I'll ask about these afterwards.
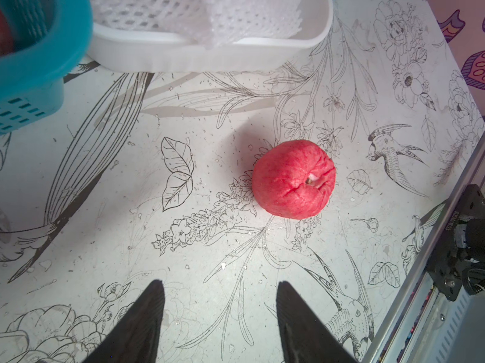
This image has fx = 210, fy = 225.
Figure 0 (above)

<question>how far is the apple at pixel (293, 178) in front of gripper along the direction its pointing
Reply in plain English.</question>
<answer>For the fingertips to be even with the apple at pixel (293, 178), the arm must advance 86 millimeters.</answer>
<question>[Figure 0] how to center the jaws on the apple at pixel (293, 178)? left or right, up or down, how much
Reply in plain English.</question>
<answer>Lining the jaws up with the apple at pixel (293, 178) requires a translation of 58 millimeters to the right and 12 millimeters up.</answer>
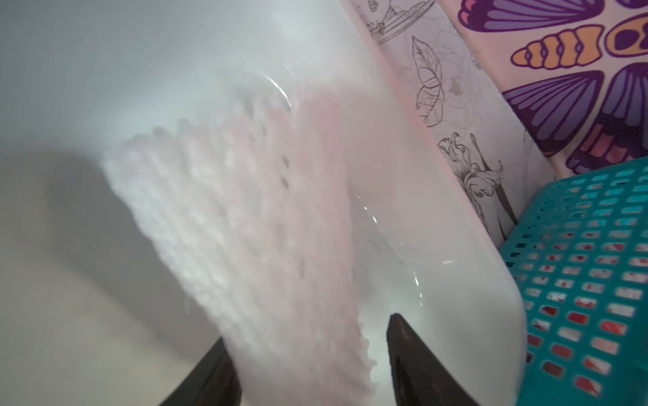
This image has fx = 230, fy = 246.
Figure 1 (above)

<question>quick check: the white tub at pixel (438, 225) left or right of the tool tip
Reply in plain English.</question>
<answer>Compared with the jaws, the white tub at pixel (438, 225) is off to the right.</answer>
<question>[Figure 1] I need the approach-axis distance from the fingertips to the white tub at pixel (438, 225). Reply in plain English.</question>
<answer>Along where the gripper points, the separation between its tips and the white tub at pixel (438, 225) is 41 millimeters.</answer>
